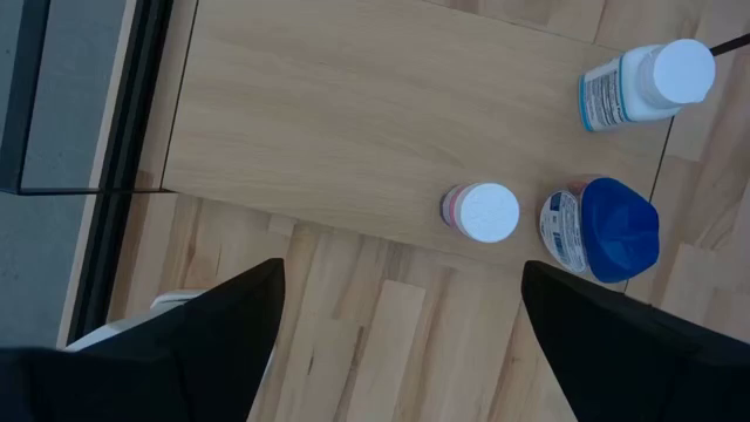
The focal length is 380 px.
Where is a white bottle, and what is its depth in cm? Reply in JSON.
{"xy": [639, 88], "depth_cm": 24.4}
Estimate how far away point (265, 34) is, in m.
0.304
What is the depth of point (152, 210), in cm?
35.7
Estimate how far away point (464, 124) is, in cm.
31.2
